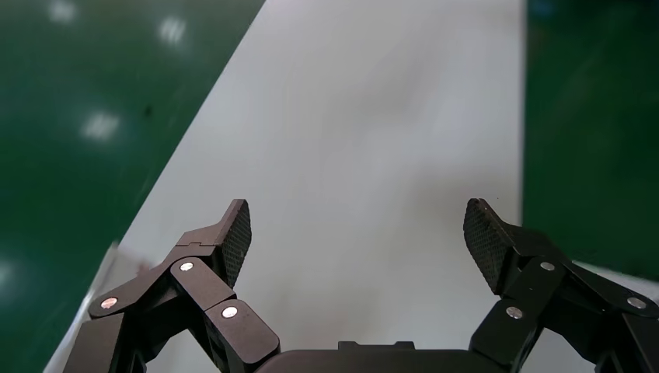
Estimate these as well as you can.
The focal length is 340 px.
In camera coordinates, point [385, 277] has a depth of 0.434 metres.
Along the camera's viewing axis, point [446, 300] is 0.425 metres out.
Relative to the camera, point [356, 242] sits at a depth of 0.446 metres.
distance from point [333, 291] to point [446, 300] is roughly 0.143 metres
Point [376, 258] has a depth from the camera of 0.442 metres.
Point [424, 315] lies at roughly 0.417 metres from the camera.
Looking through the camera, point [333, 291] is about 0.424 metres away.
